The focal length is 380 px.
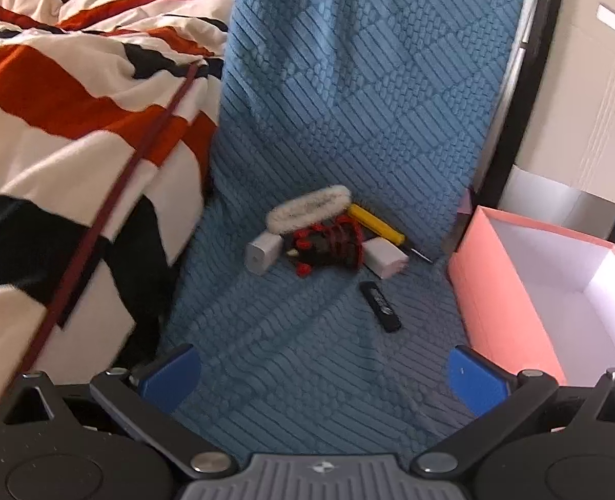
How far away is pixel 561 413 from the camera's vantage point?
0.08 metres

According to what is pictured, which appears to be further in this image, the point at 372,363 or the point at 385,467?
the point at 372,363

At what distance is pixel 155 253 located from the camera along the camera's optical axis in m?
0.42

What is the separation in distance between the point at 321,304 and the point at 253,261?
107 millimetres

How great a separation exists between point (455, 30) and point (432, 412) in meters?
0.47

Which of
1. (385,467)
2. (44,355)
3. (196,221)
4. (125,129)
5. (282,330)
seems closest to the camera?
(385,467)

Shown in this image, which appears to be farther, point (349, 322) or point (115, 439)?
point (349, 322)

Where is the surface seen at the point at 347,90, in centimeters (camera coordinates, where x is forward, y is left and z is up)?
(48.1, -5.0, 21.1)

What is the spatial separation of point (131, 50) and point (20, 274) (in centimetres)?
42.6

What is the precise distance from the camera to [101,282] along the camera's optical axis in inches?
12.13

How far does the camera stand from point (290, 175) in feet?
1.83

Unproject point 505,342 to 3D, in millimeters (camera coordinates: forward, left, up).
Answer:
(384, -220, -102)

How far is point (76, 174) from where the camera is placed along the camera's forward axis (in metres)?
0.30

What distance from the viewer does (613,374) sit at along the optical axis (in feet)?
0.26

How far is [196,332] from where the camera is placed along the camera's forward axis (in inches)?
17.40

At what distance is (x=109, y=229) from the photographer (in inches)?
12.41

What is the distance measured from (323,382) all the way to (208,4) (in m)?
0.95

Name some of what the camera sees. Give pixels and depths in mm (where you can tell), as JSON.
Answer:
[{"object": "white fluffy band", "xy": [308, 204]}, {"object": "yellow screwdriver", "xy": [377, 231], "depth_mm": 578}, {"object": "blue textured mat", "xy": [306, 327], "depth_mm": 453}, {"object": "empty pink box", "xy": [567, 306], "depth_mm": 573}, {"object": "red-and-black toy", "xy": [329, 245], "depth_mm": 526}]
